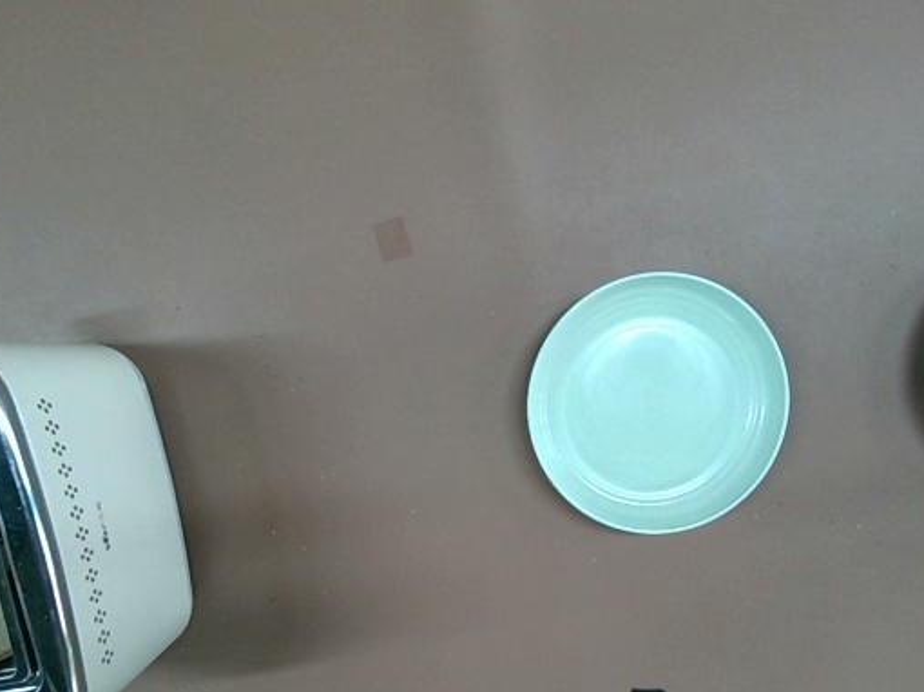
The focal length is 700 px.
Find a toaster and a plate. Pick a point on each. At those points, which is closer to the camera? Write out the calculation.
Toaster: pixel (44, 430), depth ≈ 40.5 cm
Plate: pixel (656, 403), depth ≈ 54.6 cm
Compare the depths: 40.5 < 54.6
Closer: toaster
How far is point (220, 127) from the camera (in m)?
0.53
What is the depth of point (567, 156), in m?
0.53
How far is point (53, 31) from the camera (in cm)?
52.3
